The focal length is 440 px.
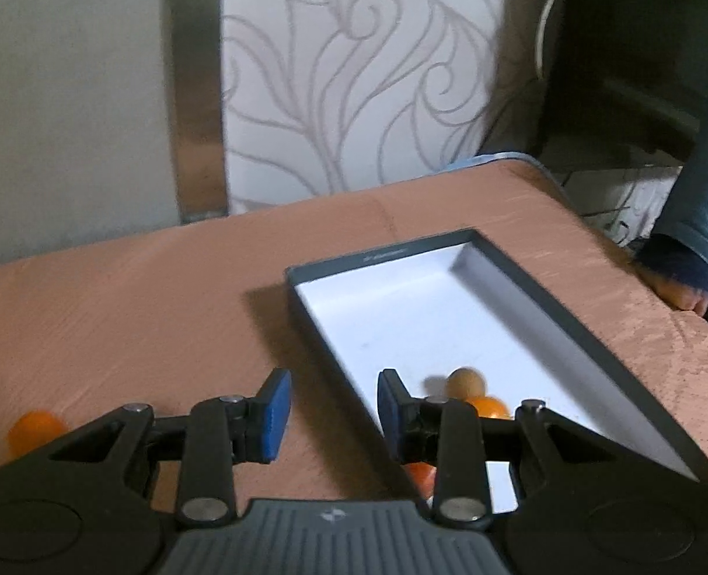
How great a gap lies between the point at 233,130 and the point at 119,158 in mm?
148

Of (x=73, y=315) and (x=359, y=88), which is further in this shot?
(x=359, y=88)

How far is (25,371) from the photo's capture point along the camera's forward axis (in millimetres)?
248

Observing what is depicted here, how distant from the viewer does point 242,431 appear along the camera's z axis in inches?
4.10

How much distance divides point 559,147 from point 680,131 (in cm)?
44.7

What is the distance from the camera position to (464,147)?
665 millimetres

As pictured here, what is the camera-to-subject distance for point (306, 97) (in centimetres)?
50.7

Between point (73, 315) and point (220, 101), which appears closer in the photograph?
point (73, 315)

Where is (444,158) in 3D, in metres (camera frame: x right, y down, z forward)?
(0.145, -0.204, 0.663)

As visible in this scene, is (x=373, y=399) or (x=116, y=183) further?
(x=116, y=183)

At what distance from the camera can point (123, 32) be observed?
0.320m

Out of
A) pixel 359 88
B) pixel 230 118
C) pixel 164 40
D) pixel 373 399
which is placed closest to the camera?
pixel 373 399

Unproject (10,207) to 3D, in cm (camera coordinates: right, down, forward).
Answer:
(-37.3, -8.5, 36.0)

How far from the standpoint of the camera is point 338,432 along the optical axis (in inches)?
9.87

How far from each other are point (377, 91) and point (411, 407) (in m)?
0.522

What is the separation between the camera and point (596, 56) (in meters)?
0.521

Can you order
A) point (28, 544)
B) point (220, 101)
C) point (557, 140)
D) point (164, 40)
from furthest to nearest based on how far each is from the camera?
1. point (557, 140)
2. point (220, 101)
3. point (164, 40)
4. point (28, 544)

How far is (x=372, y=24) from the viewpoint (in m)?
0.479

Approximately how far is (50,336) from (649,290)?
22.49 inches

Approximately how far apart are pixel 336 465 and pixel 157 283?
214mm

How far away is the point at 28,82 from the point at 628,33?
0.811 metres

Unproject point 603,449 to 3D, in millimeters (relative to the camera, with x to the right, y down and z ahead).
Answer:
(50, 32, 73)

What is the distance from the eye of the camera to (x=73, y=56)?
1.018ft
